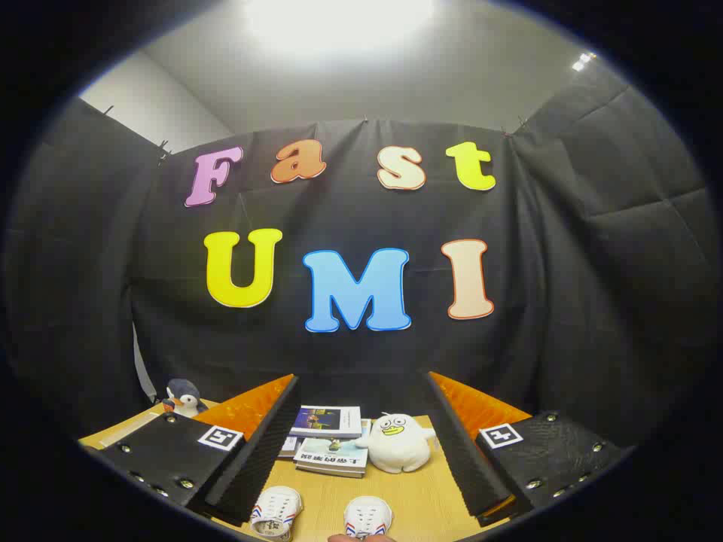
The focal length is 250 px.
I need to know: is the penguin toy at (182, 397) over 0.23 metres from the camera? Yep.
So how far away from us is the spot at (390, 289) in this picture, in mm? The spot at (390, 289) has a depth from the camera of 847 millimetres.
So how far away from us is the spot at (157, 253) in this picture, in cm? The spot at (157, 253) sits 89.9 centimetres from the camera.
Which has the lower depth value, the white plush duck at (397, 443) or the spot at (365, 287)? Out of the white plush duck at (397, 443) and the spot at (365, 287), closest to the camera is the white plush duck at (397, 443).
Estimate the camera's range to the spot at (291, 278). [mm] The camera is separated from the spot at (291, 278) by 875 millimetres.
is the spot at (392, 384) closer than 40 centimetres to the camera Nope.
